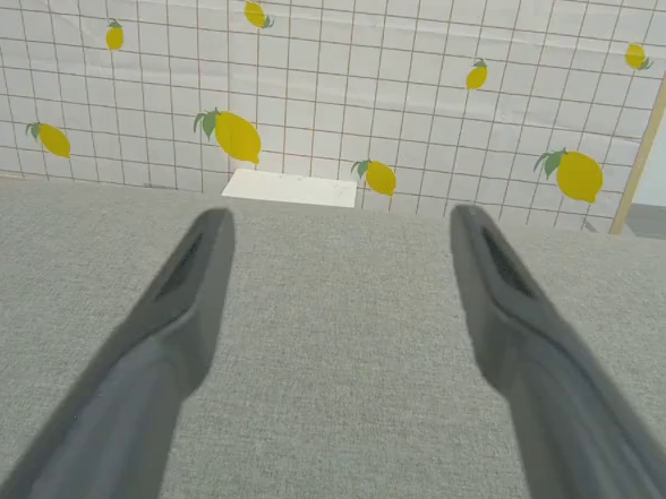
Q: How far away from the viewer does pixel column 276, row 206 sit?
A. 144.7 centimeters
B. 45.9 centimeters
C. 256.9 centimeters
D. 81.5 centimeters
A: B.
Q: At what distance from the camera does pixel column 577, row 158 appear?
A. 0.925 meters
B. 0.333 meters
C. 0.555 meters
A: A.
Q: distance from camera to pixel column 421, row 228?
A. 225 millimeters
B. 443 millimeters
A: B.
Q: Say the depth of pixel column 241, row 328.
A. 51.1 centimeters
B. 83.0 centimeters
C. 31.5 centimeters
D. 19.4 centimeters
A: C.
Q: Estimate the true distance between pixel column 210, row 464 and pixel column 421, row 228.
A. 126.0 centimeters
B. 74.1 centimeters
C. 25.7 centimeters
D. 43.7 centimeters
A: C.
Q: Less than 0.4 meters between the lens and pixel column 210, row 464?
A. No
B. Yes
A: B.
